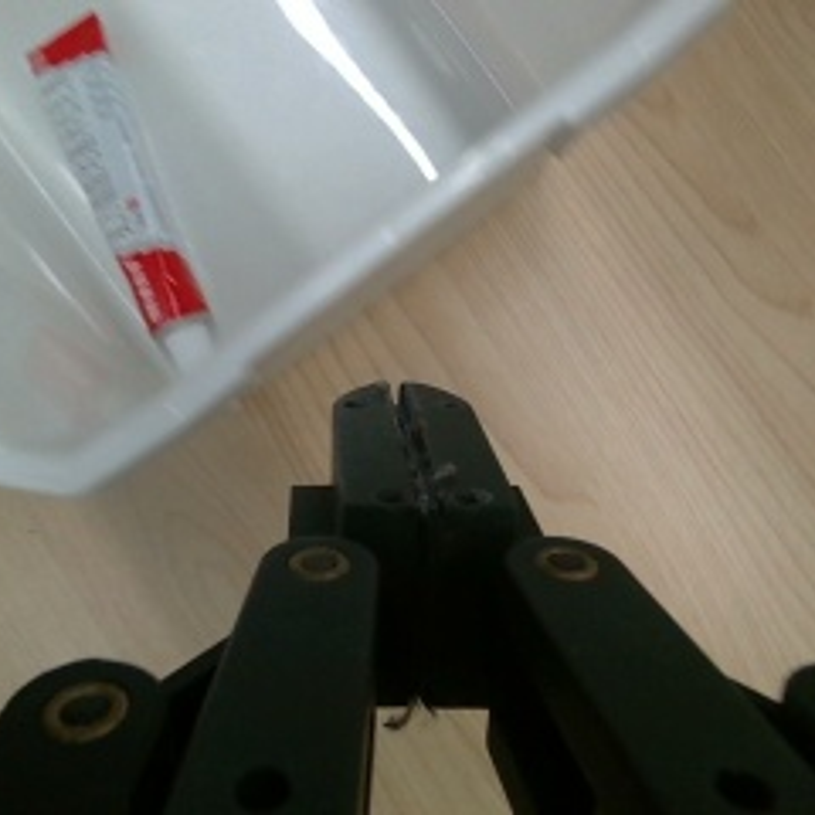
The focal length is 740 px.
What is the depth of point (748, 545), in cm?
24.9
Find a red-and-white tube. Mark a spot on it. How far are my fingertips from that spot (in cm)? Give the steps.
Where the fingertips would meet: at (396, 450), depth ~ 11.2 cm
Red-and-white tube: at (120, 188), depth ~ 25.5 cm
Ahead = object depth - fingertip depth = 25.5 - 11.2 = 14.3 cm
Right of the fingertips ~ -8.4 cm
Down from the fingertips ~ -8.2 cm
Straight-line distance = sqrt(ahead**2 + right**2 + down**2) = sqrt(14.3**2 + (-8.4)**2 + (-8.2)**2) = 18.5 cm
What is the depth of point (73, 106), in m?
0.259
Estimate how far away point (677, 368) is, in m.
0.248
